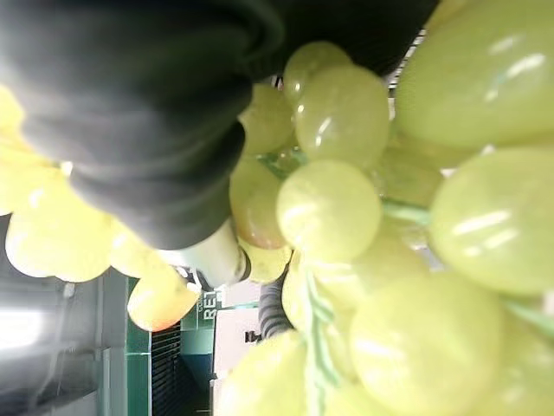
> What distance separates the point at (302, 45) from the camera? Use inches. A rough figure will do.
3
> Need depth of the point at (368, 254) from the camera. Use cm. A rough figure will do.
7
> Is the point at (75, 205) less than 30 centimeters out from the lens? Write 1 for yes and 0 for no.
1
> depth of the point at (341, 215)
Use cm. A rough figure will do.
6
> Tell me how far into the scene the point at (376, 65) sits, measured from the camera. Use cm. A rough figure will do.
9
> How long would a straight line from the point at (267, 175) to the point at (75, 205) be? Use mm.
73
